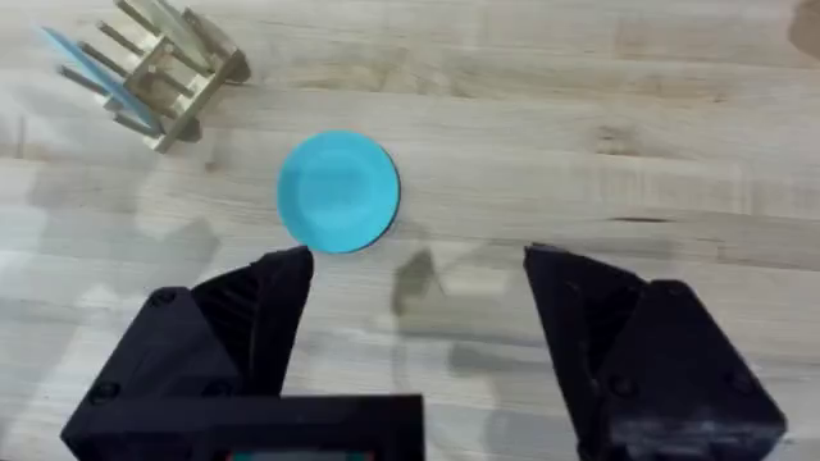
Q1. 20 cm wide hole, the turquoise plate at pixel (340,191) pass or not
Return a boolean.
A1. True

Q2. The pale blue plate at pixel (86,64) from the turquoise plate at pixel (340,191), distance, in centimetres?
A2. 21.3 cm.

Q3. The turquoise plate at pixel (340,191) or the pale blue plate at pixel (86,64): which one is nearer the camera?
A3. The pale blue plate.

